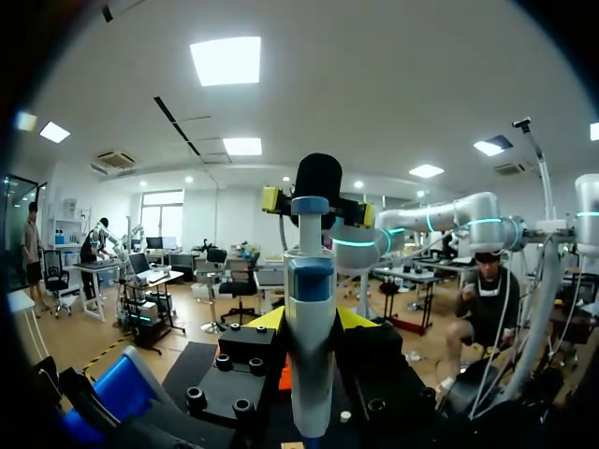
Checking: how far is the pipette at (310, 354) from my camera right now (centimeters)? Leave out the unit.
8.5
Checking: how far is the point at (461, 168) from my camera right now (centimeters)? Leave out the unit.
323.6
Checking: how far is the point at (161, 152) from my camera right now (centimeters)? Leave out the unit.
257.0
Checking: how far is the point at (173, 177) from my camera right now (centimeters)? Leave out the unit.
362.6
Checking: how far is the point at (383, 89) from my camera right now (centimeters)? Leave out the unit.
153.1
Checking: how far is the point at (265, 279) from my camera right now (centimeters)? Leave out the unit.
194.1
